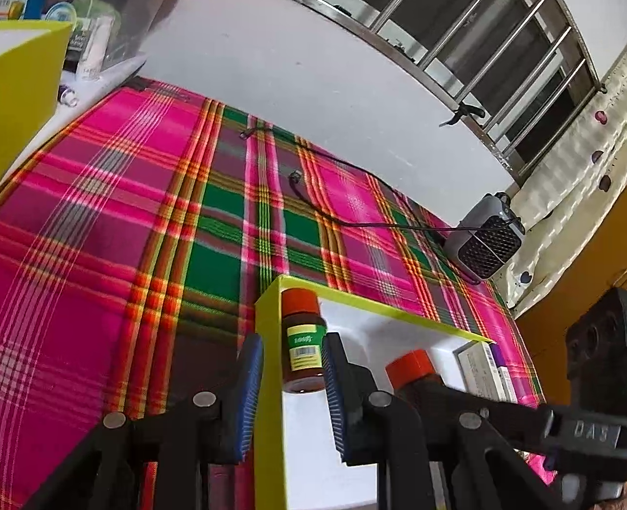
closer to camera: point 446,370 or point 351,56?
Point 446,370.
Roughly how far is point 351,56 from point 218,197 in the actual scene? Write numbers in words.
Forty-six centimetres.
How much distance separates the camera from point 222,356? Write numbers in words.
Sixteen centimetres.
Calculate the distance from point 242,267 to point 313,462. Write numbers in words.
Fourteen centimetres.
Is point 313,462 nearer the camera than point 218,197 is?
Yep.
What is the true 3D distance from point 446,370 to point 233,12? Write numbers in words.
Sixty-three centimetres.
